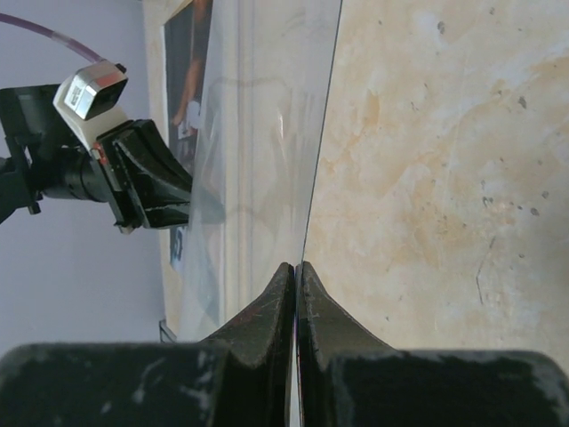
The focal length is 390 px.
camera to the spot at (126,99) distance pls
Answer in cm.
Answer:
Depth: 84.7 cm.
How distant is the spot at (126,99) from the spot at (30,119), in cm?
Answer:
49.6 cm or so.
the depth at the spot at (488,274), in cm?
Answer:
16.0 cm from the camera.
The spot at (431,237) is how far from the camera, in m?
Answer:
0.186 m from the camera.
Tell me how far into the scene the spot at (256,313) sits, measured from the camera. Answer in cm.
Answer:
9.3 cm, roughly.
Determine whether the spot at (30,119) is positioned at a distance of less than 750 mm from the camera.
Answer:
Yes
